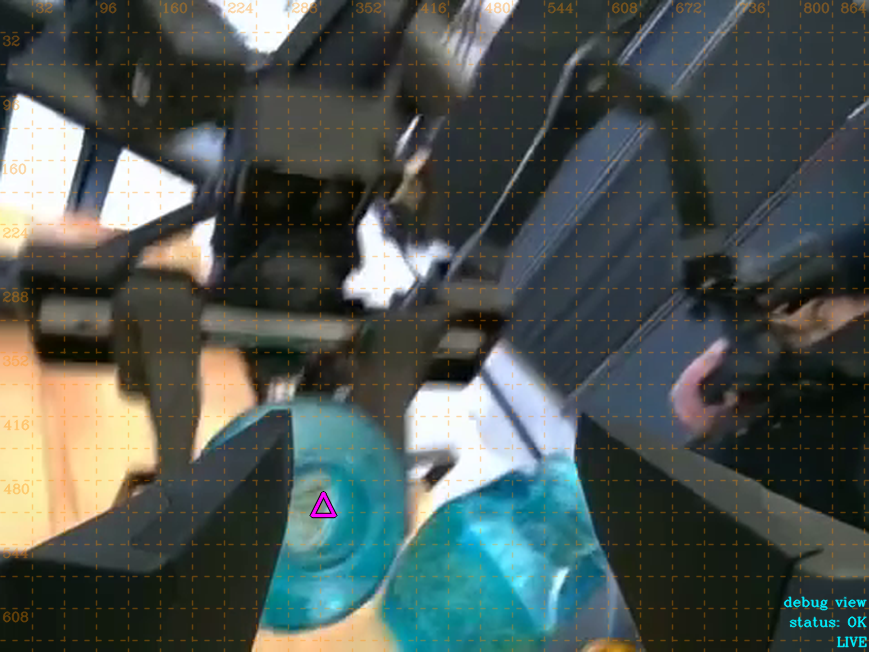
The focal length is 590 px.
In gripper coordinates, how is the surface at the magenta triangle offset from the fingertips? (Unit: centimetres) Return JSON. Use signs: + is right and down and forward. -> {"right_cm": -2.5, "down_cm": 4.1, "forward_cm": 3.5}
